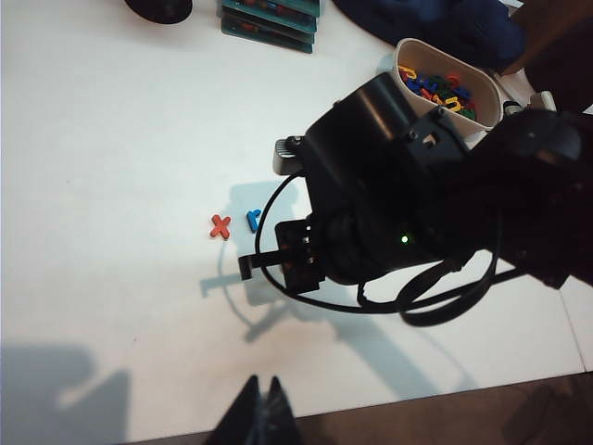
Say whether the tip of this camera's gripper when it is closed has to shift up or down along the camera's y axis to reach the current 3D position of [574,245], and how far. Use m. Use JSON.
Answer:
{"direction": "up", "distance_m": 0.029}

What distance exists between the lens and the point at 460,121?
0.612m

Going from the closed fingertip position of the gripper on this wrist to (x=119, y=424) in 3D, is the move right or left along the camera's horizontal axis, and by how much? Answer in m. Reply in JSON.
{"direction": "left", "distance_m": 0.145}

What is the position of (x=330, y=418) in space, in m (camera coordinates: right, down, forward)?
(0.071, 0.531, 1.151)

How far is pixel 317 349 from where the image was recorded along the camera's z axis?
1.444ft

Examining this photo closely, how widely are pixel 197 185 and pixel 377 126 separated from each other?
0.284 metres

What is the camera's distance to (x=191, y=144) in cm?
47.8

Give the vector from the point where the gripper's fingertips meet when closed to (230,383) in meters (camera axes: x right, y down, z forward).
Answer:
(-0.060, 0.112, 0.301)

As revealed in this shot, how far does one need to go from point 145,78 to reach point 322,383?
39.1 cm

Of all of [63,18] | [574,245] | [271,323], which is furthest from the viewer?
[63,18]

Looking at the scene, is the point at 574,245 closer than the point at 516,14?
Yes

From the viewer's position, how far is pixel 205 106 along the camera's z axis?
504 millimetres

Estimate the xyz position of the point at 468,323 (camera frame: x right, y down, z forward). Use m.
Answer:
(0.204, 0.124, 0.525)

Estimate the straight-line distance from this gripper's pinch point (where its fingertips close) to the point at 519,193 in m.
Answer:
0.140

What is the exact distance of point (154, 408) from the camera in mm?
366

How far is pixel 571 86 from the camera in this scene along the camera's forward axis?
29.55 inches

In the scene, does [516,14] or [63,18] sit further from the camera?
[516,14]

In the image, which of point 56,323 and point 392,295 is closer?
point 56,323

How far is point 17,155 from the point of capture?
403 millimetres

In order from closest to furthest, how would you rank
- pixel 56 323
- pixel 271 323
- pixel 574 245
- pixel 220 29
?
pixel 574 245, pixel 56 323, pixel 271 323, pixel 220 29

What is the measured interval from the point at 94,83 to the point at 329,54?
323 mm

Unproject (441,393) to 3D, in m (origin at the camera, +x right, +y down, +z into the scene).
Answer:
(0.153, 0.190, 0.472)

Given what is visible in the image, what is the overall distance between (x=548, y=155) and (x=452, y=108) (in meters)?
0.502

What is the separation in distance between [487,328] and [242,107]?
1.362 feet

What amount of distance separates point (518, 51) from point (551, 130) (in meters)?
0.579

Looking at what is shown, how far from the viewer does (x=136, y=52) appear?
1.628 feet

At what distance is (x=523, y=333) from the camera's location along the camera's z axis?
1.811ft
